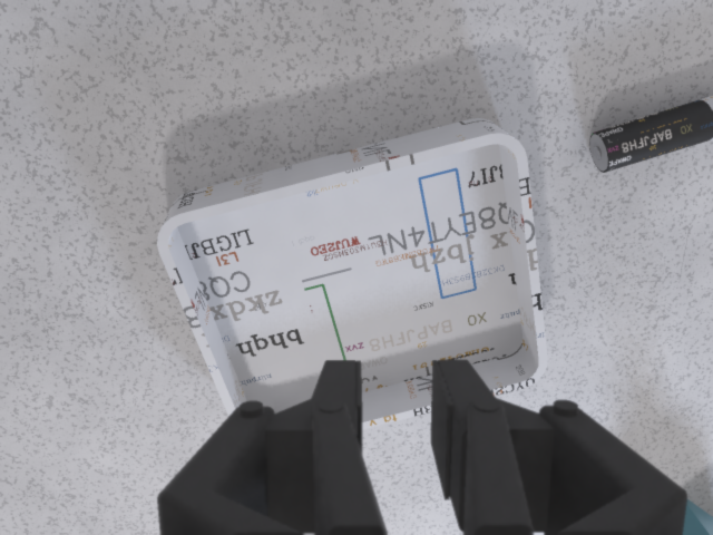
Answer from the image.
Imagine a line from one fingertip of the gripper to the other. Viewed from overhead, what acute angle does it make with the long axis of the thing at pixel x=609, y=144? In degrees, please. 16 degrees
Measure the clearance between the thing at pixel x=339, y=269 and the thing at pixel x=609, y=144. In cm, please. 4.1 centimeters
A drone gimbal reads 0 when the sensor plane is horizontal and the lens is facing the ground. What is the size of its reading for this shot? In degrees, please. 27 degrees
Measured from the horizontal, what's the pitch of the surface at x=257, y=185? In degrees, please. 90 degrees
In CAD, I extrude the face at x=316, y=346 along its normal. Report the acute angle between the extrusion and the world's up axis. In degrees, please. 0 degrees
